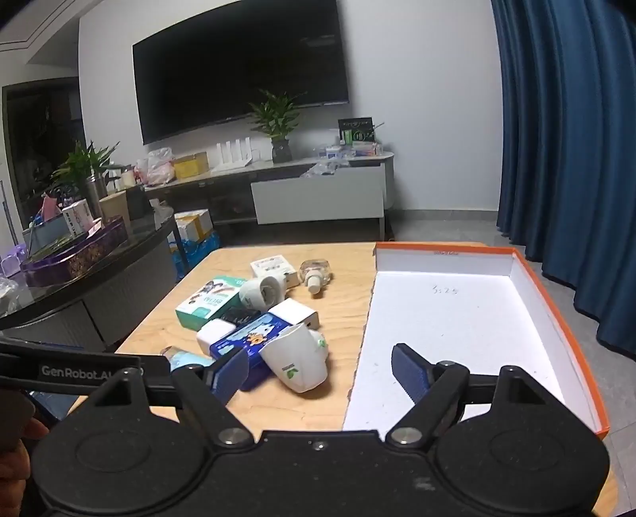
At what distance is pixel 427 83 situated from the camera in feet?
4.280

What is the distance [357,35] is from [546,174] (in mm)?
1232

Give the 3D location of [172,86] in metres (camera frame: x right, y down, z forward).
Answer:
(-0.939, -1.228, 1.415)

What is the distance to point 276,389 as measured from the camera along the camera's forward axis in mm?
275

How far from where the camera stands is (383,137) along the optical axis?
1528 mm

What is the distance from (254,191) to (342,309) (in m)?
1.063

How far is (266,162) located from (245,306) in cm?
139.1

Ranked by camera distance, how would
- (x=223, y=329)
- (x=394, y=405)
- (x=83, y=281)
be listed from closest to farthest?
(x=394, y=405)
(x=223, y=329)
(x=83, y=281)

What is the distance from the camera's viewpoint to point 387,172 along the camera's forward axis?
1.331m

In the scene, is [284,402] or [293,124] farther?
[293,124]

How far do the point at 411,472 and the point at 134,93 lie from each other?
2410mm

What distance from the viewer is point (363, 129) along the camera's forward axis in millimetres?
1436

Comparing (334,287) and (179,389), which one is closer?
(179,389)

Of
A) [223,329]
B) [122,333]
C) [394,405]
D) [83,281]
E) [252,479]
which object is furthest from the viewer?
[122,333]

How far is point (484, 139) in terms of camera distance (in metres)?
1.393

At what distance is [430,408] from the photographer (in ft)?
0.218

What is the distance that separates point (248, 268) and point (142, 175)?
1419mm

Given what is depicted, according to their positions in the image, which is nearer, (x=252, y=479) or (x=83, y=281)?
(x=252, y=479)

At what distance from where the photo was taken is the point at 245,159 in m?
1.629

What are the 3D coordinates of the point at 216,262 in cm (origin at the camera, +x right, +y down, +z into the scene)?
(-20.8, -3.5, 56.8)

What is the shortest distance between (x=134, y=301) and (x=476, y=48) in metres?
1.965

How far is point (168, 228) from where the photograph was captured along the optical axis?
707mm

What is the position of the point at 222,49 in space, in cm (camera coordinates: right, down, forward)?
(-57.2, -134.8, 127.8)
